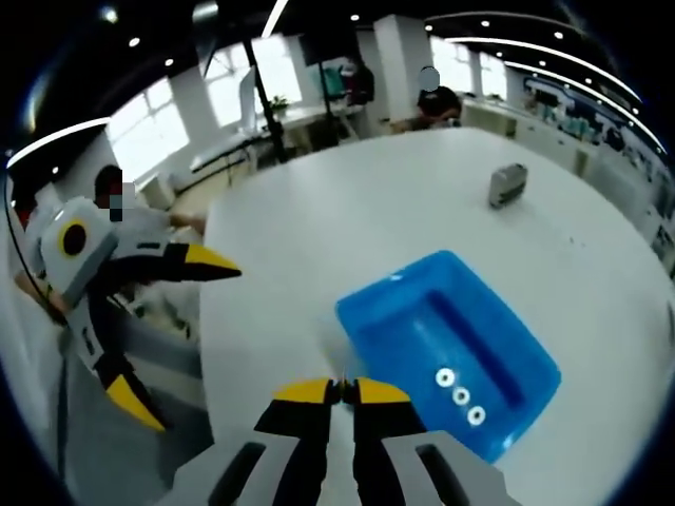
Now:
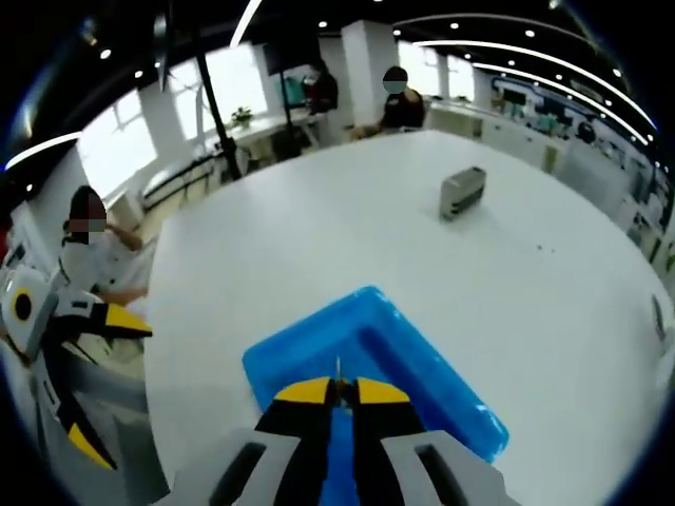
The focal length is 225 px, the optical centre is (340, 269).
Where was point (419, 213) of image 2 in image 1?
[469, 201]
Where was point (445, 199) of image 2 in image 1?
[494, 189]
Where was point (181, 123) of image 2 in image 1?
[215, 111]
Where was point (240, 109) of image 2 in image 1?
[276, 97]
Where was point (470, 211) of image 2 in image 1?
[514, 203]
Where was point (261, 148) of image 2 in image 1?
[297, 136]
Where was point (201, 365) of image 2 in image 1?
[265, 327]
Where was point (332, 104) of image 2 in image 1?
[370, 97]
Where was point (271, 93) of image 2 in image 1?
[307, 83]
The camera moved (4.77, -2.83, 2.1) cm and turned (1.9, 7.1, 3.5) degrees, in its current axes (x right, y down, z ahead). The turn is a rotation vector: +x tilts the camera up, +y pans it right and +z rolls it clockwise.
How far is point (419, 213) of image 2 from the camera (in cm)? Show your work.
In image 1: (469, 201)
Lens distortion: too large to triangulate
Depth by eye ~ 34.8 cm
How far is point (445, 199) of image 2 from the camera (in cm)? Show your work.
In image 1: (494, 189)
Lens distortion: too large to triangulate
Depth by eye ~ 30.7 cm
